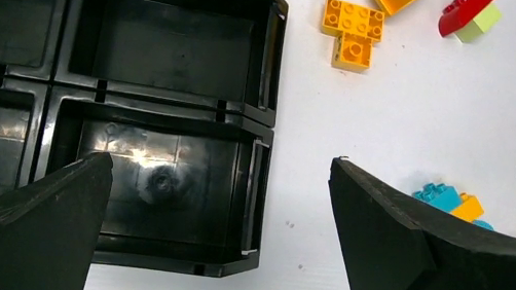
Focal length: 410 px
**Question:** Estimate how far the black tray near (185, 209) sits to the left or right of the gripper tips. Reply in plain English.
**Answer:** That's 3.9 centimetres to the left.

**Question:** How much more forward travel do the fingers need to be level with the black tray near (185, 209)? Reply in plain English.
**Answer:** The black tray near (185, 209) is 8.8 centimetres ahead.

